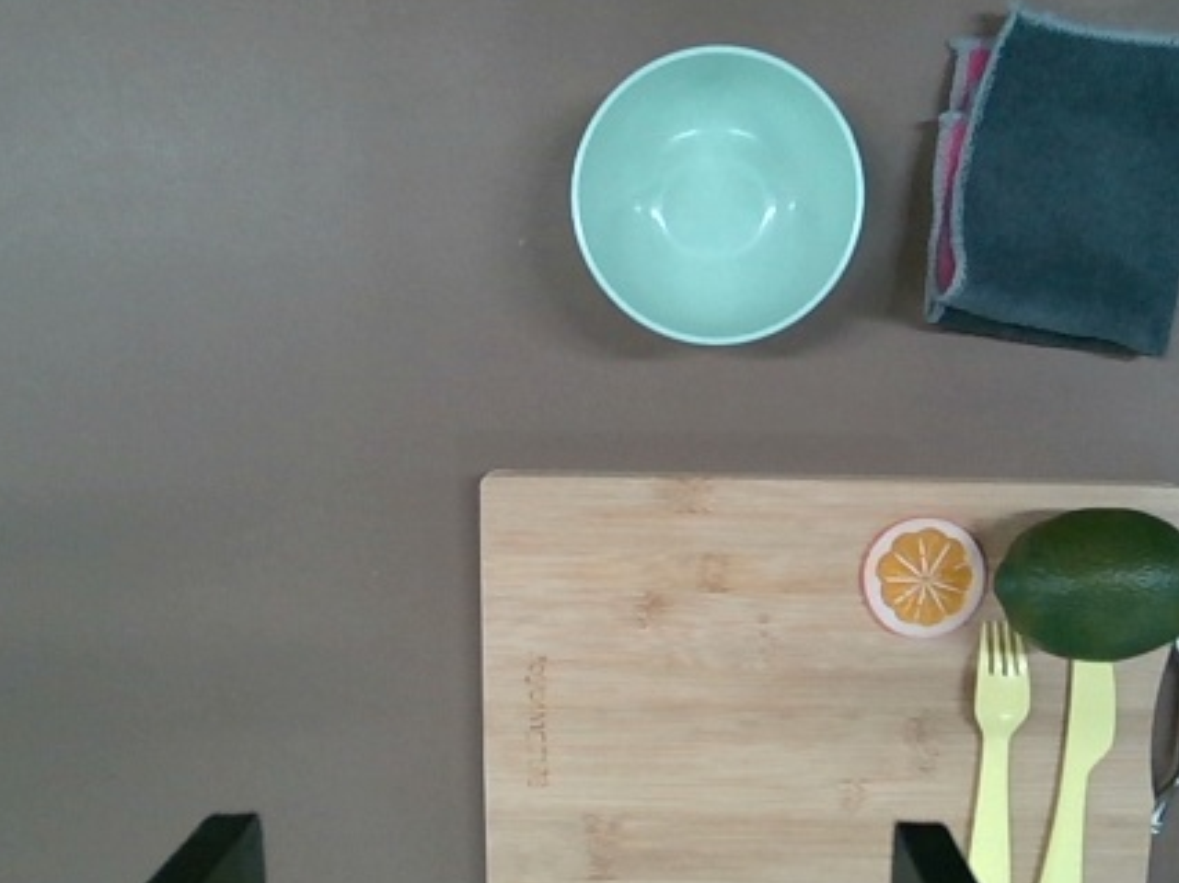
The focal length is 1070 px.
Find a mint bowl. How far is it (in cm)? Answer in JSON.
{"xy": [716, 172], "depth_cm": 47.3}
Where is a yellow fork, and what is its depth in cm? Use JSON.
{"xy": [1003, 688], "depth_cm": 50.3}
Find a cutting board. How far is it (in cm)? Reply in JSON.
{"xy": [716, 738], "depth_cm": 51.8}
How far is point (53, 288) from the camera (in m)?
0.503
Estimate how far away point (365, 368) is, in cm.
50.6
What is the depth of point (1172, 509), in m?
0.496
